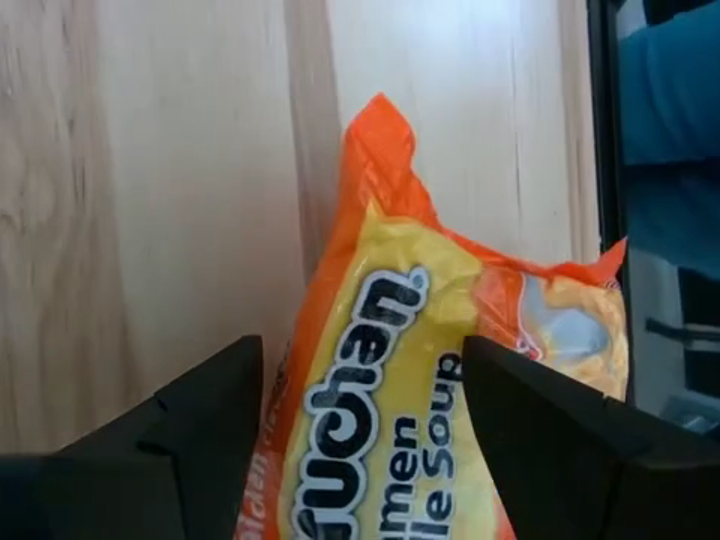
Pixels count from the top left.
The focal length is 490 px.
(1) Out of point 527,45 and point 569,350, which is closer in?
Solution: Point 569,350.
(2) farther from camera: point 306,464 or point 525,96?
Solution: Point 525,96.
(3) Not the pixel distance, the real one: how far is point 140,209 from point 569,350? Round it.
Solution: 10 centimeters.
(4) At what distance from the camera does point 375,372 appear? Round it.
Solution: 10 centimeters.
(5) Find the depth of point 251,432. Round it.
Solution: 9 centimeters.
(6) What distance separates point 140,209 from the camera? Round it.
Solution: 9 centimeters.
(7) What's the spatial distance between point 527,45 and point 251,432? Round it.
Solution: 16 centimeters.
